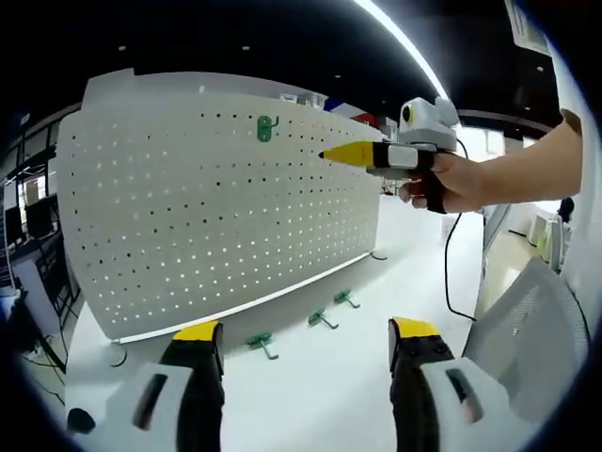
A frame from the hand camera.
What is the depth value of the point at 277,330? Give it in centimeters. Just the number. 29.9
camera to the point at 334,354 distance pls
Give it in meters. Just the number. 0.250
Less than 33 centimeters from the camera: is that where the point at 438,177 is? Yes
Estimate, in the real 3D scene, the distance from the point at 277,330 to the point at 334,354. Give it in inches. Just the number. 4.1
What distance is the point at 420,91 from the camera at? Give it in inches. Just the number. 109.0
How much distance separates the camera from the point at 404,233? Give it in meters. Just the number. 0.788
